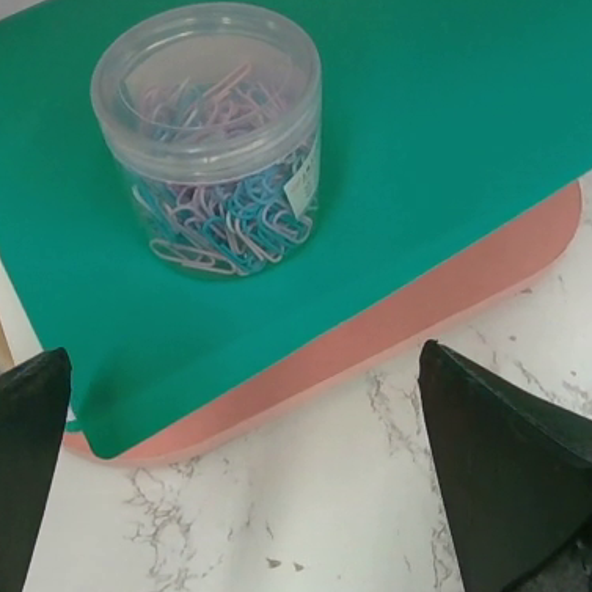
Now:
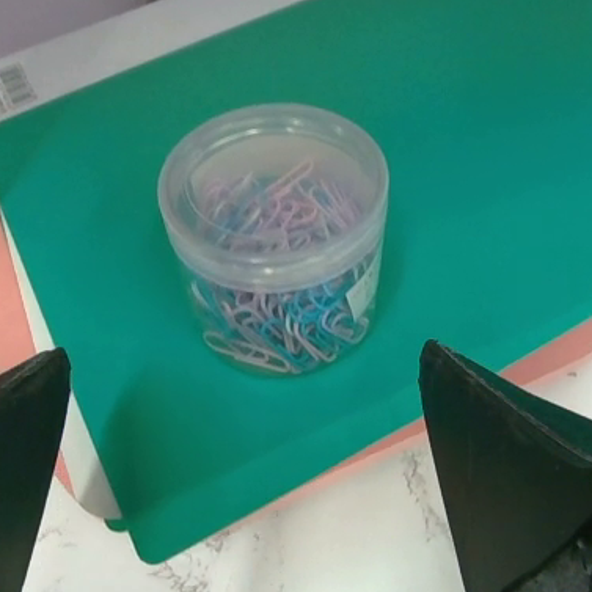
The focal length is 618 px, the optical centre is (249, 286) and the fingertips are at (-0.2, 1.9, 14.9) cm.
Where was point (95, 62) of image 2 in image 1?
out of view
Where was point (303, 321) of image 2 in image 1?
[244, 217]
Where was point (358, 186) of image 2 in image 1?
[292, 78]
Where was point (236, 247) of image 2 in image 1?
[172, 141]
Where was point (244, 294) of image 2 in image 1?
[183, 191]
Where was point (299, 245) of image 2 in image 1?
[235, 134]
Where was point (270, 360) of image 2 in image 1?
[217, 263]
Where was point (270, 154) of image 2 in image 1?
[207, 59]
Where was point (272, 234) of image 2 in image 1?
[209, 127]
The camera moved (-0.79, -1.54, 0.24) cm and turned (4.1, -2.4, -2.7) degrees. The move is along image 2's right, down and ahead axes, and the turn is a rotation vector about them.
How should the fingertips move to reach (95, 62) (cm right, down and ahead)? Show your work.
Match in image 1: out of view, so can't triangulate
Depth ≈ 28.3 cm
Right of the camera ≈ -7.1 cm
Down from the camera ≈ -10.4 cm
From the fingertips = (right, down, depth) − fingertips = (-7.1, -10.4, 28.3) − (-0.2, 1.9, 14.9) = (-6.9, -12.3, 13.4) cm
Between the fingers? no
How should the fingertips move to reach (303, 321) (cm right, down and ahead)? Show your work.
Match in image 1: (244, 217)
Lens distortion: small
Corrected for the turn = (244, 217) rotated by (-4.1, 2.4, 2.7) degrees = (272, 262)
Parallax in y = 262 − 321 = -59 px
Pixels from centre = 262 − 286 = -24 px
Depth = (focal length × move down − pixels from centre × move ahead) / parallax = (618 × (-1.54) − (-24) × 0.24) / (-59) = (-951.72 − (-5.76)) / (-59) = -945.96 / (-59) = 16.0 cm
Right of the camera = (x − centre x) × depth / focal length = (303 − 249) × 16.0 / 618 = 1.4 cm
Down from the camera = (y − centre y) × depth / focal length = (321 − 286) × 16.0 / 618 = 0.9 cm
From the fingertips = (right, down, depth) − fingertips = (1.4, 0.9, 16.0) − (-0.2, 1.9, 14.9) = (1.6, -1.0, 1.1) cm
Between the fingers? maybe
